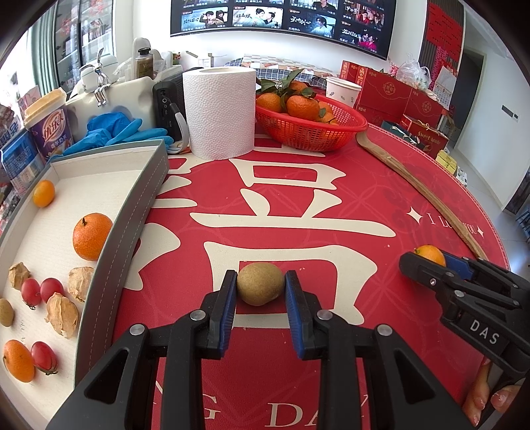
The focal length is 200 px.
**Judging by the image, how wide do you think the small brown round fruit near (260,281) is, in centimetres? No need to be exact. Tell me briefly.**
Looks like 3 cm.

**Range to the paper towel roll, in centimetres? No need to be exact. Tell me briefly.**
That's 16 cm.

